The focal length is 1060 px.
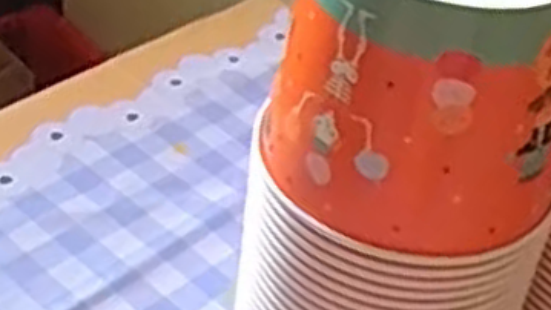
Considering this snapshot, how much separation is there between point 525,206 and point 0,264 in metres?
0.333

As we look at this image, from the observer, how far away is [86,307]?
0.646 m

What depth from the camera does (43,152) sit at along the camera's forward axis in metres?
0.754

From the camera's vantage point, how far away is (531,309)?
0.639 metres

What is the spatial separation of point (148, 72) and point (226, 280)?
225 mm

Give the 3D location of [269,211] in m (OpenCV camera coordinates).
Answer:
(-0.003, 0.030, 0.559)

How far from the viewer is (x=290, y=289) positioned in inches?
22.51

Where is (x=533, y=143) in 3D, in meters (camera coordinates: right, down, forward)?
(0.120, -0.005, 0.493)

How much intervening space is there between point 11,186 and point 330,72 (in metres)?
0.318

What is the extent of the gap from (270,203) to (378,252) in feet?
0.210

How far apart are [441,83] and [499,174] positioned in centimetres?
6.2

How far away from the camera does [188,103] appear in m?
0.822

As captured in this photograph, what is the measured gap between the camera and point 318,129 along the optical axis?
0.504 m

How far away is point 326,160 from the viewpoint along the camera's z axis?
1.675 ft

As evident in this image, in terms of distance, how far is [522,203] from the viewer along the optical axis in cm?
51.3

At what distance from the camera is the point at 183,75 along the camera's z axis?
84.6 centimetres

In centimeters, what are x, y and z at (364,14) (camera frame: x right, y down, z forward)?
(3.9, -6.1, 46.3)
